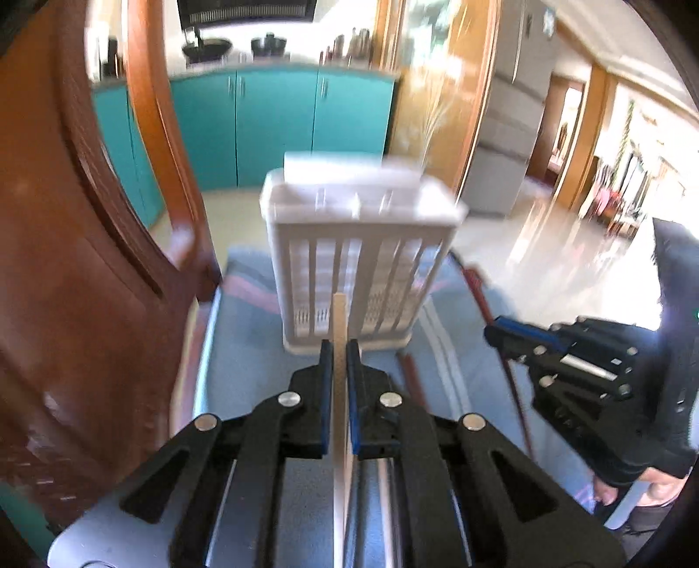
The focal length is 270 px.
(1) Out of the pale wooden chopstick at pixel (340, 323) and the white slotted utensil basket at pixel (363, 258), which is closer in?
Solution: The pale wooden chopstick is the nearer one.
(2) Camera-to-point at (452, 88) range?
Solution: About 0.760 m.
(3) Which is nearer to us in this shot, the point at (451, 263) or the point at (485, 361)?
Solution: Looks like the point at (485, 361).
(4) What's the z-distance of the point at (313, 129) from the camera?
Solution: The point at (313, 129) sits about 1.282 m away.
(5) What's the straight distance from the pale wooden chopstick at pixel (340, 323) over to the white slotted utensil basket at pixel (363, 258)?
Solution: ~0.074 m
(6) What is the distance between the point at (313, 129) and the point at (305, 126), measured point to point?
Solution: Around 0.047 m.
